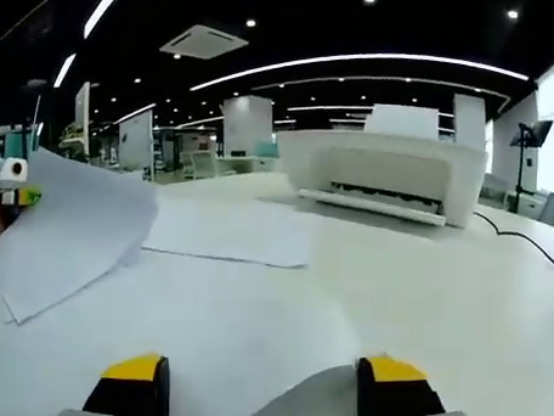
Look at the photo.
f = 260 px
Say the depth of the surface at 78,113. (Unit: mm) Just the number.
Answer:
2701
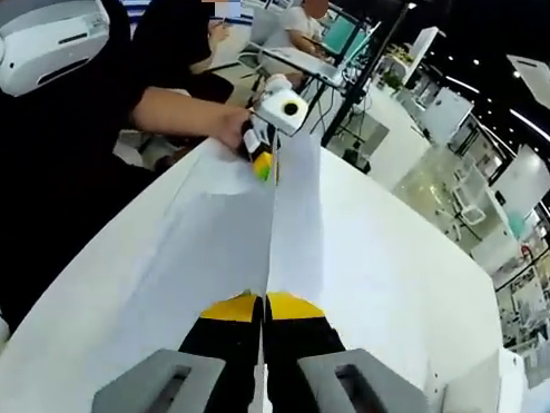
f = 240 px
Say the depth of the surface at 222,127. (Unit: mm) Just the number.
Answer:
410
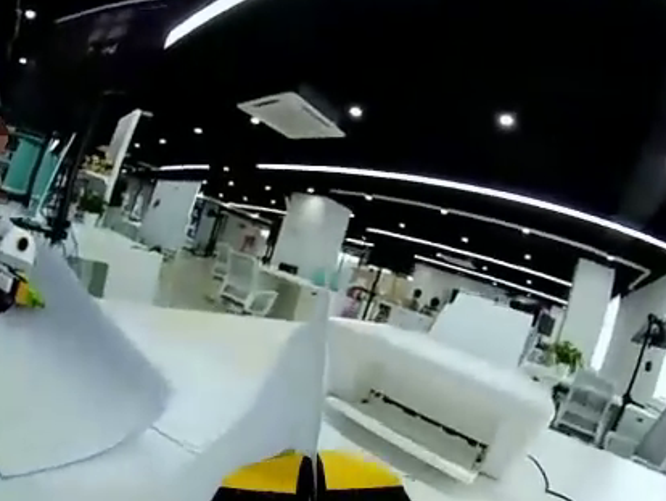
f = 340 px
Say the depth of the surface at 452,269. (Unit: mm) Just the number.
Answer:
4727
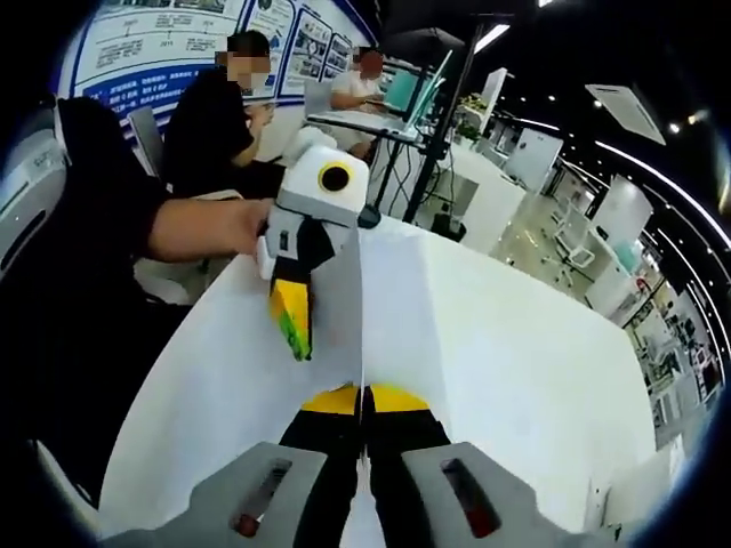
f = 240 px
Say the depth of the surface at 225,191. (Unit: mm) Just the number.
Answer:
723
